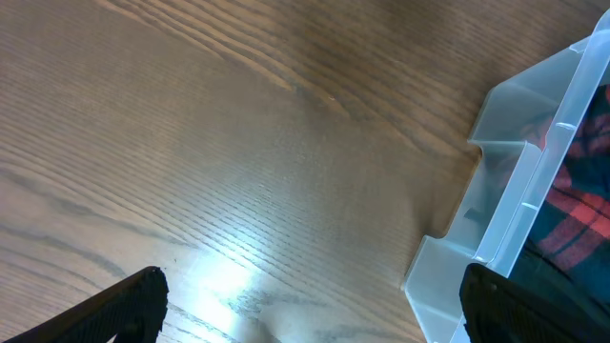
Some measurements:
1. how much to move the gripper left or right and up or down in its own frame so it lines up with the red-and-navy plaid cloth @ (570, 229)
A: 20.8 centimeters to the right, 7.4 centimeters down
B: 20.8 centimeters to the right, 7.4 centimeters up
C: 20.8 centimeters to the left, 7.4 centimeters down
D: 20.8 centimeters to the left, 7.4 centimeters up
A
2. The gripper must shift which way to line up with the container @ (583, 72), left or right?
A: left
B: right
B
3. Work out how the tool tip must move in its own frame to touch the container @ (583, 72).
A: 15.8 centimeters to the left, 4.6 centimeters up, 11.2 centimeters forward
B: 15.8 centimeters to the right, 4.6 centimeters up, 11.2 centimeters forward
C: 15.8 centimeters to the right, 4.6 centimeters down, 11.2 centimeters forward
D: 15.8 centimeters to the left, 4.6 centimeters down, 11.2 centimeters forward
B
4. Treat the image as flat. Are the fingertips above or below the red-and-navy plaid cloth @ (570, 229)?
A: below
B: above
A
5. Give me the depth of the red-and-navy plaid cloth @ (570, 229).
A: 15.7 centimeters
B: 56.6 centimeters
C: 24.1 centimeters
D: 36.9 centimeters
C
